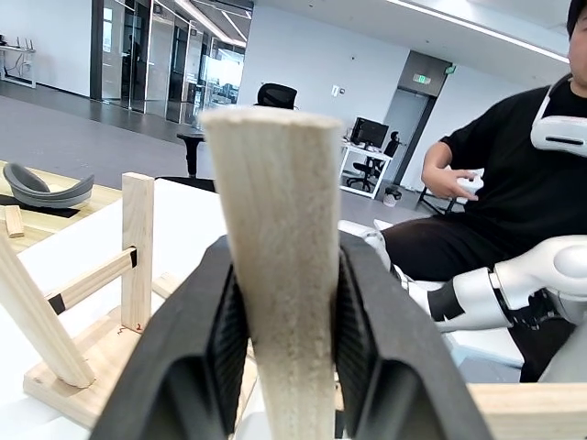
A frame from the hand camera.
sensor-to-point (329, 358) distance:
3.0 in
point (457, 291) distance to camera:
15.1 in
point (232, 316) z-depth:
2.4 in
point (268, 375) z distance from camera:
3.1 in
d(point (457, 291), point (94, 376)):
18.1 in
